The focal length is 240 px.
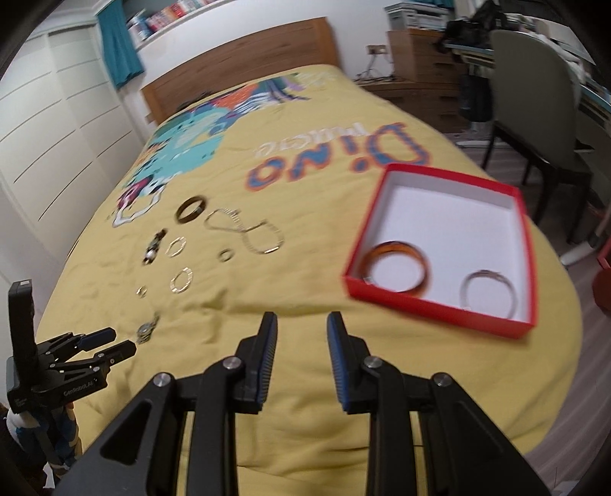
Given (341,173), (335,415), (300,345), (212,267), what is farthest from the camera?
(341,173)

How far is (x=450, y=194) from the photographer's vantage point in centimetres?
28.6

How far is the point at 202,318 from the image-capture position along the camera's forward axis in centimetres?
26.4

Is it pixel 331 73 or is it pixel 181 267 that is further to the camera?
pixel 331 73

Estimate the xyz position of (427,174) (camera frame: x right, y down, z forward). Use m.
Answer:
(0.180, -0.118, 0.288)

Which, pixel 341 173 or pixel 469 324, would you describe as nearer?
pixel 469 324

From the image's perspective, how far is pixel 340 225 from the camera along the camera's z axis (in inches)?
12.04

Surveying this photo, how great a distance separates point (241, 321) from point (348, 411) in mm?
210

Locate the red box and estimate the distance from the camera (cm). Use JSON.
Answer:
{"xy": [439, 305], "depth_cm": 17.2}

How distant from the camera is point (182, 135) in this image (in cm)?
103.8

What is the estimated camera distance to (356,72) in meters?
1.387

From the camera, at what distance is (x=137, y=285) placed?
342mm

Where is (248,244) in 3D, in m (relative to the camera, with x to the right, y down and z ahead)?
(-0.076, -0.017, 0.325)

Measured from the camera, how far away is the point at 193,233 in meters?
0.380

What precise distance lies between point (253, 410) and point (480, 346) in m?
0.211

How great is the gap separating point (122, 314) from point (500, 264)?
0.564 m

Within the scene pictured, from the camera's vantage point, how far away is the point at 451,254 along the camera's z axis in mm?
234

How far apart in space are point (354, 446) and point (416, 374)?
0.269 ft
